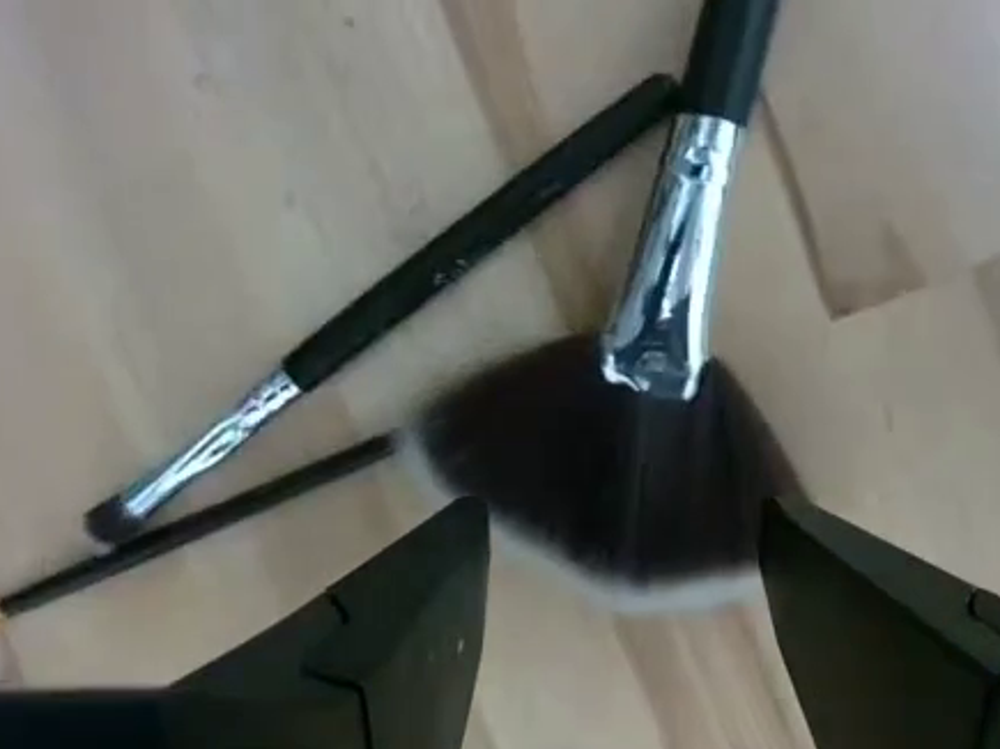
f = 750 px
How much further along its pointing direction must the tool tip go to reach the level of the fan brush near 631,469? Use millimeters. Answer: 25 millimetres
